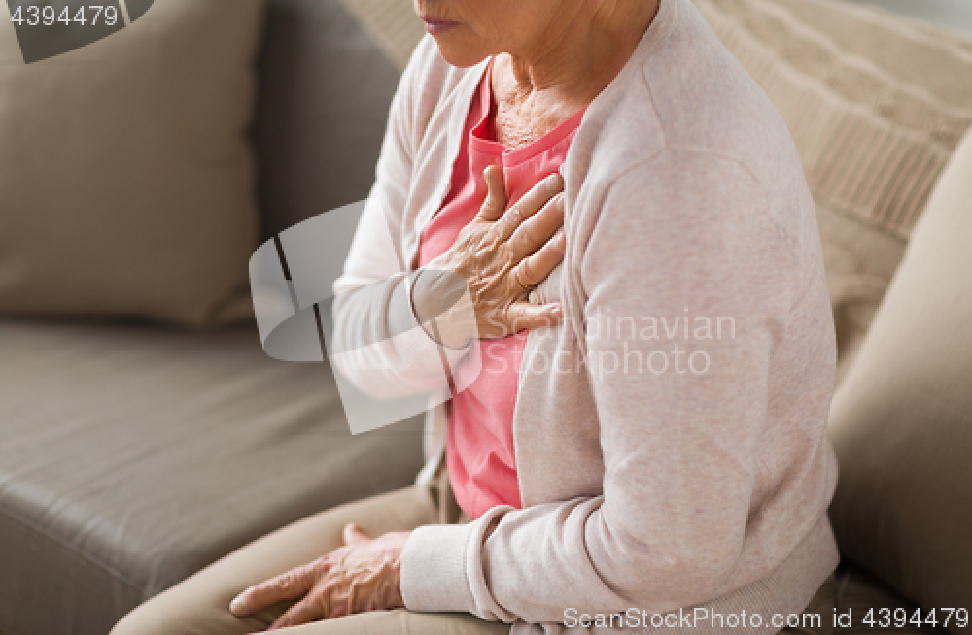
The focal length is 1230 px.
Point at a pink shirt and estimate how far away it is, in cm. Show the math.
Position in the image: (500, 356)
Edge pixels: (477, 515), (488, 72)
Apparent size = √((488 − 477)² + (515 − 72)²) = 443 px
True size ≈ 37.0 cm
Depth = focal length × true size / apparent size = 1230 × 37.0 / 443 = 102.7 cm
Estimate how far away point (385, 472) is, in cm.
128.4
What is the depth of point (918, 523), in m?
1.001
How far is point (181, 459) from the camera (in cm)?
124.7
